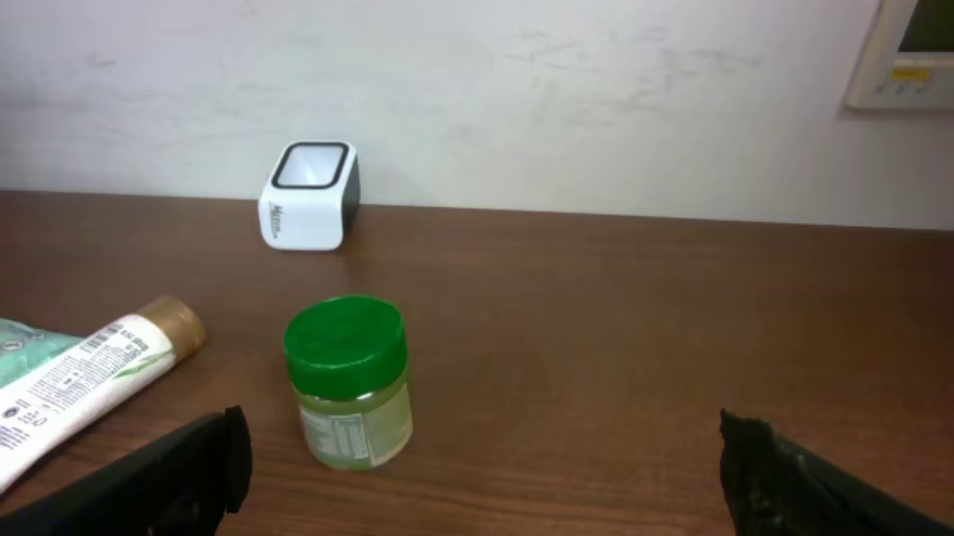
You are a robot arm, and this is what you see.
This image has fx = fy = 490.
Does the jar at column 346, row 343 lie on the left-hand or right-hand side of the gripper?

Left

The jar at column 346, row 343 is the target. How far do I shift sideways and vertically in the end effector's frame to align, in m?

Left: 0.068 m and down: 0.074 m

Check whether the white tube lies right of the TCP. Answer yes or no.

No

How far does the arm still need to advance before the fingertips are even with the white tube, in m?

About 0.165 m

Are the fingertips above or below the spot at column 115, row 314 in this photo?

Below

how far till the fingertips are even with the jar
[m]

About 0.146 m

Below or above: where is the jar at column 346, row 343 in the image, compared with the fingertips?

Above

